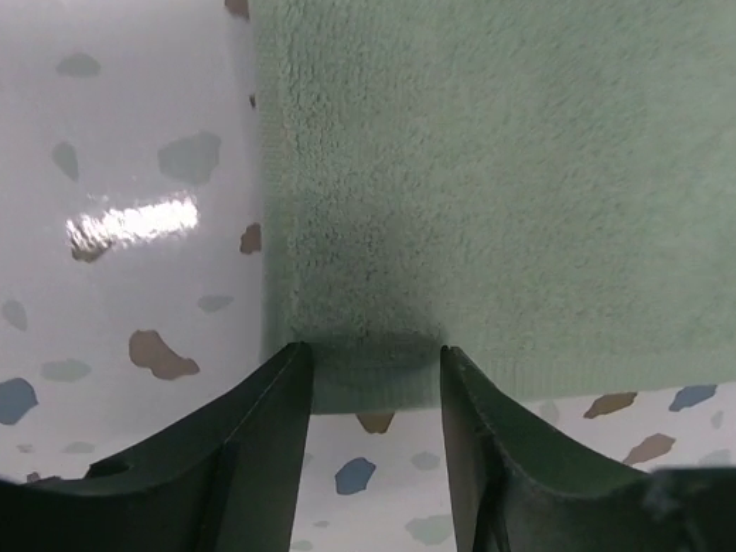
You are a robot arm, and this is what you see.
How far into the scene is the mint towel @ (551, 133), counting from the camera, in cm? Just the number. 13.8
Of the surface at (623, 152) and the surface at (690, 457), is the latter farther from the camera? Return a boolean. True
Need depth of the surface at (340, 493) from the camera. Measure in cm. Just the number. 18.2
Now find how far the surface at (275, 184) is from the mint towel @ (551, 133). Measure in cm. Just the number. 7.1
